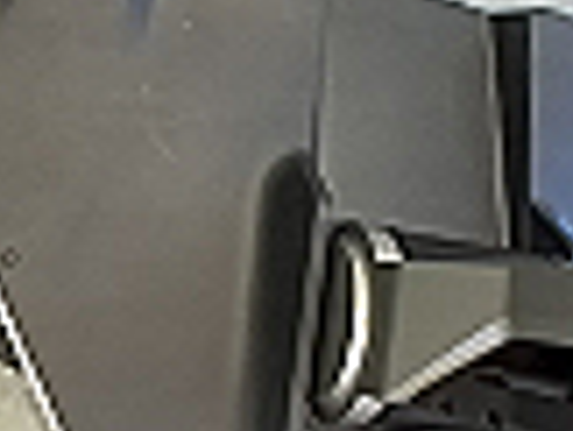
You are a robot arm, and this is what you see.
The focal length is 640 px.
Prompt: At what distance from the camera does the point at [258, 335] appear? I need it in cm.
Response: Estimated at 41.0 cm.

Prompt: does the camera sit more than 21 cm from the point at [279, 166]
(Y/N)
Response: Y

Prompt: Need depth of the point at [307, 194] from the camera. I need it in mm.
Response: 437 mm.

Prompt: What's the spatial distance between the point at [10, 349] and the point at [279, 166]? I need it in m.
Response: Close to 0.207 m.

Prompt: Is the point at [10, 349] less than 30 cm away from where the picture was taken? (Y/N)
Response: N

